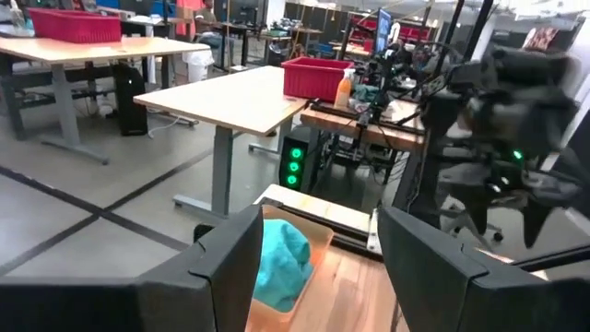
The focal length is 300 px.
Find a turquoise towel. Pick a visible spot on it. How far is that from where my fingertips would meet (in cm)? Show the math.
Where the fingertips would meet: pixel (324, 220), depth ~ 11.0 cm
Turquoise towel: pixel (286, 270), depth ~ 51.7 cm
Forward = object depth - fingertip depth = 51.7 - 11.0 = 40.7 cm
Right of the fingertips ~ -2.9 cm
Down from the fingertips ~ 15.8 cm
Total distance = sqrt(forward**2 + right**2 + down**2) = sqrt(40.7**2 + (-2.9)**2 + 15.8**2) = 43.8 cm
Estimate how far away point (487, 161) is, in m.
0.430
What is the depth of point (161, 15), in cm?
396.9
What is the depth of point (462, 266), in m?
0.064
